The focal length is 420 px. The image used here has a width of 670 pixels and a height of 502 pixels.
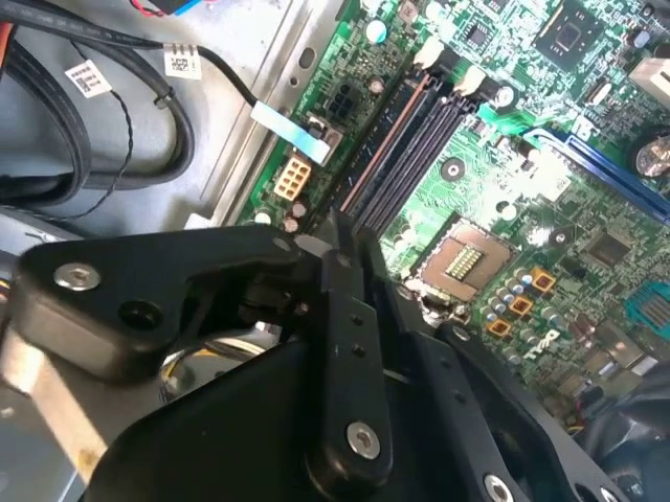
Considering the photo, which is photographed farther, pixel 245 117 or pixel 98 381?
pixel 245 117

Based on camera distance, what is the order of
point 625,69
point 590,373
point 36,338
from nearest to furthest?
point 36,338, point 625,69, point 590,373

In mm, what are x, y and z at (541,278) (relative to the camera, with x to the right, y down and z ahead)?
(117, 16, 232)

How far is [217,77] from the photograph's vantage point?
0.191 m

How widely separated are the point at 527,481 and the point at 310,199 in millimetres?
143

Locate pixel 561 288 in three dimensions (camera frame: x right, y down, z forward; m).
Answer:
(0.132, 0.022, 0.240)

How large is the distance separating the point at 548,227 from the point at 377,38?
0.436ft

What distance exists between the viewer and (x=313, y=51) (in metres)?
0.184

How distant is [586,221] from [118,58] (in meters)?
0.237

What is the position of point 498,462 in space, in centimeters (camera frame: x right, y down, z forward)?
(2.8, 3.6, 6.9)

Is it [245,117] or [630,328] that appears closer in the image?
[245,117]

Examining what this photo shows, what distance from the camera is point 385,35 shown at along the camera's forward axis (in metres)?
0.166

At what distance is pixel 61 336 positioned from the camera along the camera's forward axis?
6.3cm

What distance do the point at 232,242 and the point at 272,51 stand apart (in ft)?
0.412

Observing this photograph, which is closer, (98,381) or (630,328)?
(98,381)

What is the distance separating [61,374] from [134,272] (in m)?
0.020

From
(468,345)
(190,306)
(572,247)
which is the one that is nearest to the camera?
(190,306)

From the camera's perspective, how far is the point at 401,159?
0.630ft

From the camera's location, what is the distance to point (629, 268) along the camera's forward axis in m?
0.235

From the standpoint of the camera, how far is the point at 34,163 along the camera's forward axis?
20.4 cm

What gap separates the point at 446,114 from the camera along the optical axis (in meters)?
0.183

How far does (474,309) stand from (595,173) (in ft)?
0.312

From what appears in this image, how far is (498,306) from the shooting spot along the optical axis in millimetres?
235
